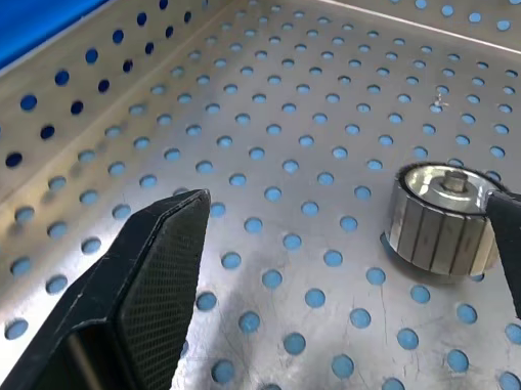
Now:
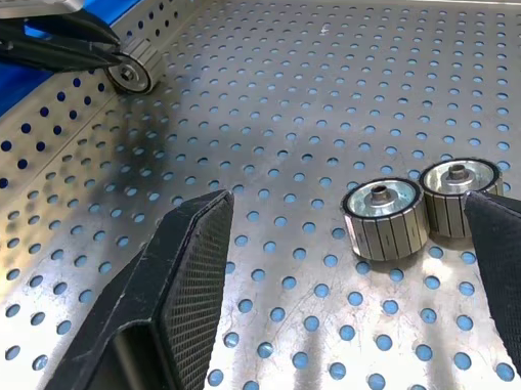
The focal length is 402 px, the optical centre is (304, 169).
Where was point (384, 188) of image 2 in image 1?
moved
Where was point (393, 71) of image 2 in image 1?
out of view
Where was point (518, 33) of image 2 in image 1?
out of view
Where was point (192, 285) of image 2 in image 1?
on the gripper
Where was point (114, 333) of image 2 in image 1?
on the gripper
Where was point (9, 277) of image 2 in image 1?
out of view
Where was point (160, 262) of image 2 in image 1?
on the gripper
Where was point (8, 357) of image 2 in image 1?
out of view
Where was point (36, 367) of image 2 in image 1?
out of view
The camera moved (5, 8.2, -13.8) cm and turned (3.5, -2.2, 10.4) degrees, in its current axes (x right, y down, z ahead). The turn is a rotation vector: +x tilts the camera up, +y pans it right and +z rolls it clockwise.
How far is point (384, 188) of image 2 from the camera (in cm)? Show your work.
Same point in image 1: it moved, so can't triangulate
Depth by eye ≈ 17.9 cm
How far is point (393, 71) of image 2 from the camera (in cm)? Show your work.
Same point in image 1: out of view, so can't triangulate
Depth by eye ≈ 27.9 cm
